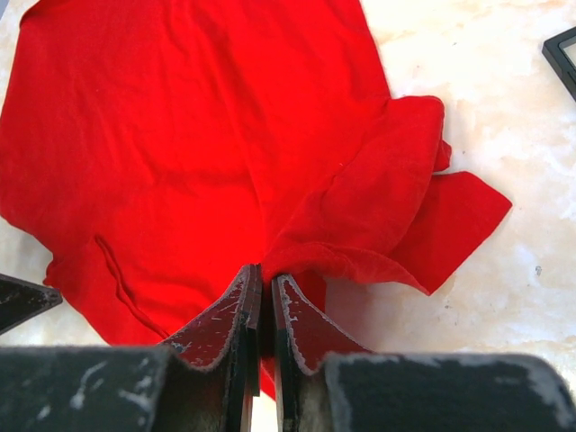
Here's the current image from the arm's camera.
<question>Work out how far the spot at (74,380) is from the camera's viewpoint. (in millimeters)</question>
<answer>31 millimeters.</answer>
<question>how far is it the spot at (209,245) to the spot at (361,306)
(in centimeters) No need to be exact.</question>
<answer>14 centimeters.</answer>
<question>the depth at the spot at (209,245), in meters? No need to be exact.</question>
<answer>0.34 meters.</answer>
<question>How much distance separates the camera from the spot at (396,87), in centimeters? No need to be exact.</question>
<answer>32 centimeters.</answer>
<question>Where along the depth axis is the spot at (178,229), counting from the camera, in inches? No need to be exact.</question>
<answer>14 inches.</answer>
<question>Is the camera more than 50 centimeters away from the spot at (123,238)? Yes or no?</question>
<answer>No.</answer>
